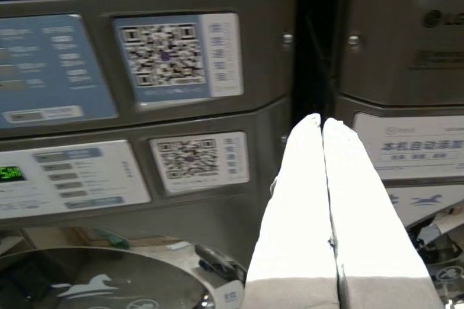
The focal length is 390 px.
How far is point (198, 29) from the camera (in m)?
0.331
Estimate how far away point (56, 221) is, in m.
0.472
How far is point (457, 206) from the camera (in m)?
0.573
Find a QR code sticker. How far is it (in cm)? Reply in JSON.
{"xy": [163, 46], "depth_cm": 33.6}
